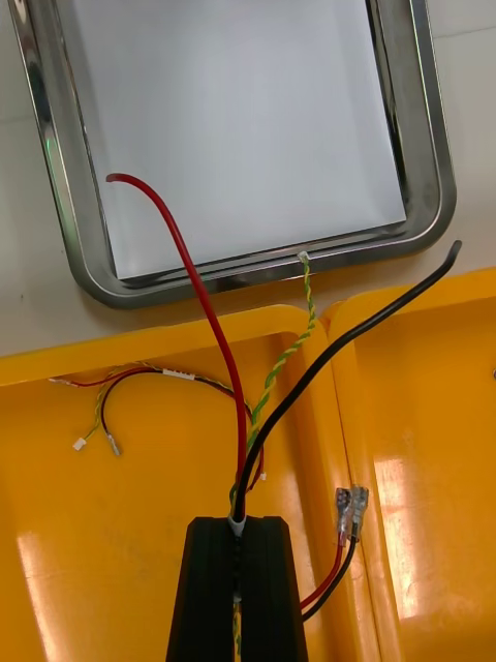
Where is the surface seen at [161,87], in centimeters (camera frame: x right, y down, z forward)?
(-5.4, -17.0, 28.3)

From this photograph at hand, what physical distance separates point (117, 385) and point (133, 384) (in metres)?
0.01

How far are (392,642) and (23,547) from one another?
0.890ft

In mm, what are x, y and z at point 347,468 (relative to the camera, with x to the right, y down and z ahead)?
(66, 83, 246)

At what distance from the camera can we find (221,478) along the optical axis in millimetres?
309

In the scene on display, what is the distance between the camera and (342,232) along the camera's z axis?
295 mm

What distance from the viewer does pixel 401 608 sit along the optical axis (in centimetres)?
32.3

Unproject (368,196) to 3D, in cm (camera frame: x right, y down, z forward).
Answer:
(9.3, -9.7, 29.4)

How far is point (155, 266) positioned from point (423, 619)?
34.9cm

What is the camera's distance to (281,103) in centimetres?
28.6

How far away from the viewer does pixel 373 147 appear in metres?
0.29

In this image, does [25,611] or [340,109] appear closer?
[340,109]

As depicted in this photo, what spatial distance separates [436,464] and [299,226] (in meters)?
0.21

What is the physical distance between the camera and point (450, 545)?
31.9 cm

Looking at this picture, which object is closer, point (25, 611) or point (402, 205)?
point (402, 205)

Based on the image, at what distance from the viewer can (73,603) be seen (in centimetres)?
31.5

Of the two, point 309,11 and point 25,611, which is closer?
point 309,11

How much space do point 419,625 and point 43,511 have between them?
12.23 inches

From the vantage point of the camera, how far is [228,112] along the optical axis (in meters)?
0.29

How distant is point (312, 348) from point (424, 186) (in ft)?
0.47

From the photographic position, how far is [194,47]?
28.1 centimetres
